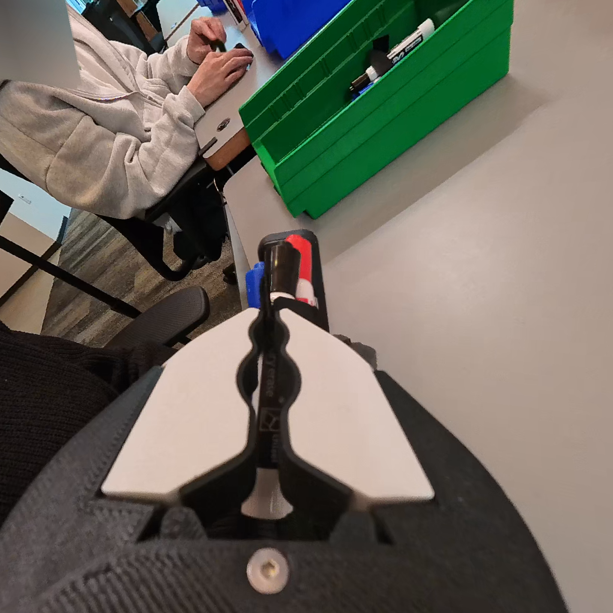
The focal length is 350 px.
Input: What distance separates the spot at x=478, y=4 from the camera?
Output: 14.4 inches
Input: Say the depth of the spot at x=100, y=386.
Output: 13.7 inches
Input: So how far is the spot at x=77, y=327 from the spot at x=466, y=428?
Output: 109.6 inches
Input: Which is further off, the spot at x=145, y=181 or the spot at x=466, y=428?
Output: the spot at x=145, y=181
